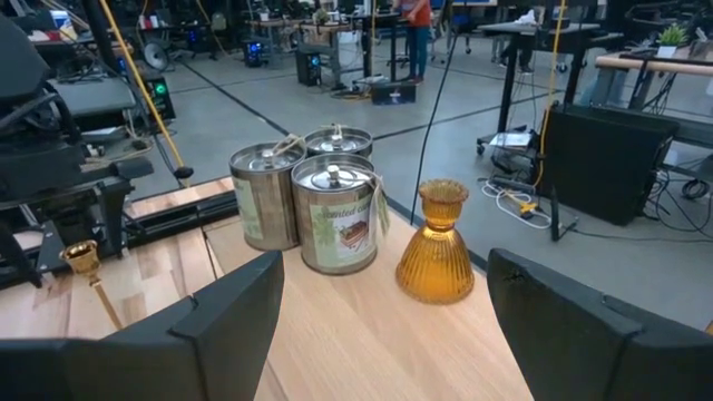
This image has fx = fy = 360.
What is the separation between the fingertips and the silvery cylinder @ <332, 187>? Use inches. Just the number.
8

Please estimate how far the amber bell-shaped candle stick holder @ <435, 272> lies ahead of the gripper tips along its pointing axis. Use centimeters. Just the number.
17

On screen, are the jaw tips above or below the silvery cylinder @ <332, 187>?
Below

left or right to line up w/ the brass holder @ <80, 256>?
left

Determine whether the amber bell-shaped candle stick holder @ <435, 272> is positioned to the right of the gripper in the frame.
Yes

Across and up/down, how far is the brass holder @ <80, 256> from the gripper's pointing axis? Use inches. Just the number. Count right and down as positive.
-11, 5

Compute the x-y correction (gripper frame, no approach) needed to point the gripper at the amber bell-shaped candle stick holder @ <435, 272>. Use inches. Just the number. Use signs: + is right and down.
2, 4

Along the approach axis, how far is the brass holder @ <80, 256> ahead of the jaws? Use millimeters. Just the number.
221

